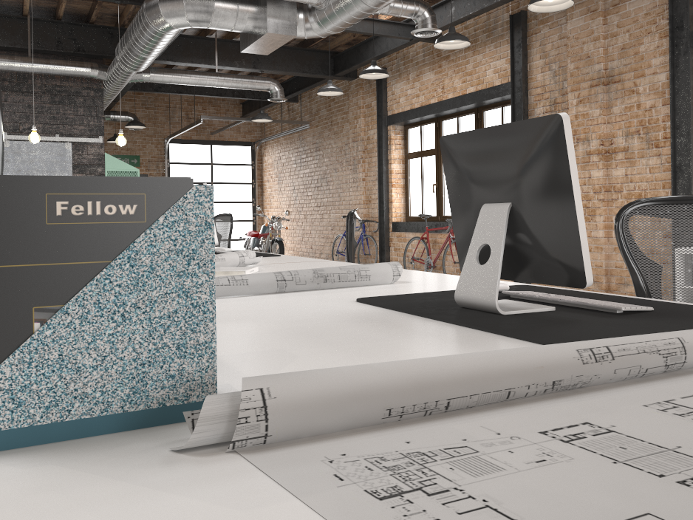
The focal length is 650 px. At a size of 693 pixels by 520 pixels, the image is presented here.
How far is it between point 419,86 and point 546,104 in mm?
2836

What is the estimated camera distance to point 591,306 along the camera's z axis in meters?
1.70

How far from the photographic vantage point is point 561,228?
1.56 m

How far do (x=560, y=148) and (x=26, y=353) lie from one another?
120 centimetres

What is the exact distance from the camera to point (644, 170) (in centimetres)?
667

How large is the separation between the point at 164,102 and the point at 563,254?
600 inches

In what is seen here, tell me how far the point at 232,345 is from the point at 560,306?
0.91 m

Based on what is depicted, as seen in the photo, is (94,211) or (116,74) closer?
(94,211)

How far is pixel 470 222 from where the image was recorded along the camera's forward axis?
184 cm

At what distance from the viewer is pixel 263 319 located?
1.67 meters

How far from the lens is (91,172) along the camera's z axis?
10158 mm

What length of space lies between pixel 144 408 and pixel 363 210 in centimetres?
1114

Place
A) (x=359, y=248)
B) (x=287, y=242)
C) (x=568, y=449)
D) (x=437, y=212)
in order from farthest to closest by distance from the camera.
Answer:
(x=287, y=242) > (x=359, y=248) > (x=437, y=212) > (x=568, y=449)

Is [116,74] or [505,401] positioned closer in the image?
[505,401]

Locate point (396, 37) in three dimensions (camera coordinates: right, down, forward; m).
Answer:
(0.72, -3.20, 9.22)

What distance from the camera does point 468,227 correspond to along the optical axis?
1.86 m

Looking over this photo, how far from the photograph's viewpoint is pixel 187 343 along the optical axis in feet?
2.75

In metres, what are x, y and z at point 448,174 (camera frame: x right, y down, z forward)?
(0.30, -0.25, 1.90)

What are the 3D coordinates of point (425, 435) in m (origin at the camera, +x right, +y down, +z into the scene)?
(0.09, 0.20, 0.78)

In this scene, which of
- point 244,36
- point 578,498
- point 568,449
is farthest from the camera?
point 244,36

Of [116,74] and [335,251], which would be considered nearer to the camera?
[116,74]

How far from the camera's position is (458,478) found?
25.6 inches

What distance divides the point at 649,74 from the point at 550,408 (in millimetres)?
6652
